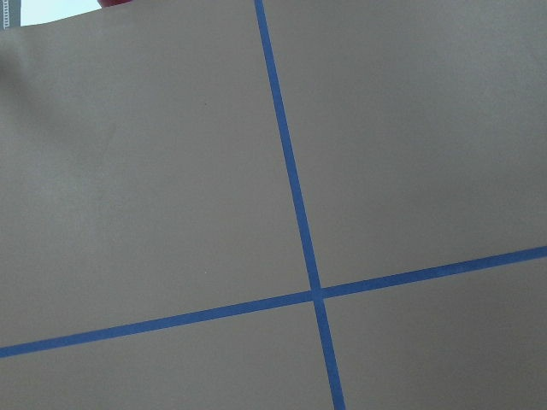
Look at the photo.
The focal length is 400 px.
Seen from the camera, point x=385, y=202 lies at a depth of 39.9 cm.
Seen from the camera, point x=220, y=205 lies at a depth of 41.7 cm.
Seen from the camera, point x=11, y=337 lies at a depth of 40.5 cm.
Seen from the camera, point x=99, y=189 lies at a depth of 43.7 cm.
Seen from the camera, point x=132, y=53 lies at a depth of 48.0 cm.
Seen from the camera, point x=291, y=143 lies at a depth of 42.7 cm.
